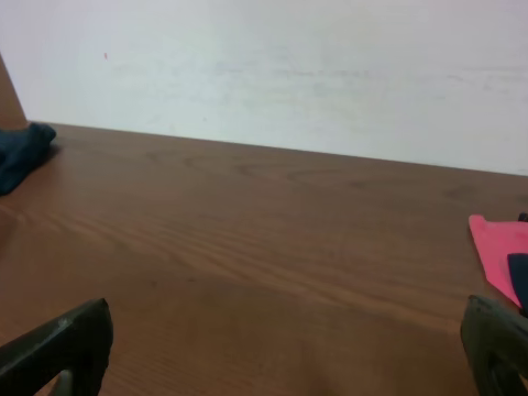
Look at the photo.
How far does the garment at pixel (505, 238) sit from the gripper fingertips?
1. 0.59 m 2. 0.27 m 3. 0.18 m 4. 0.40 m
4. 0.40 m

